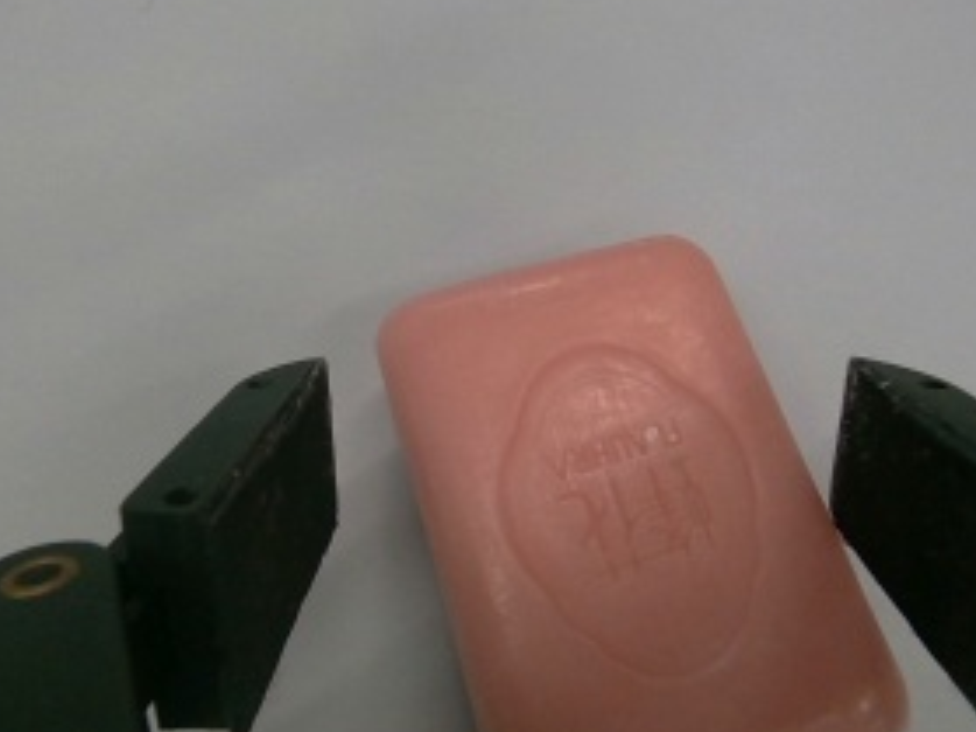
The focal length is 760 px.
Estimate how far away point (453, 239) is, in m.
0.144
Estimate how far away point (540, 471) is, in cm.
10.0
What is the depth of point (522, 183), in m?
0.149
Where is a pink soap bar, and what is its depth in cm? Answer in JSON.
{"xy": [669, 646], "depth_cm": 9.3}
